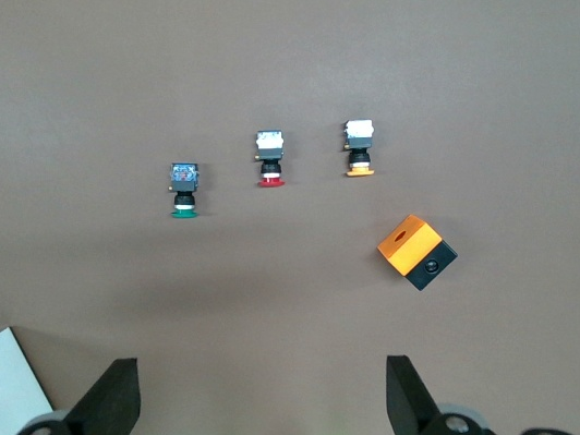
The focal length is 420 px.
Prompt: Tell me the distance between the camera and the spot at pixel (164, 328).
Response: Roughly 663 millimeters

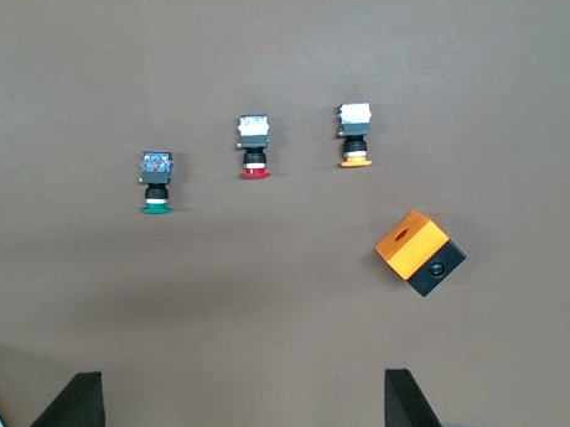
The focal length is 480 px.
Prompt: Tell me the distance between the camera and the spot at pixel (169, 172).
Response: Roughly 598 millimeters

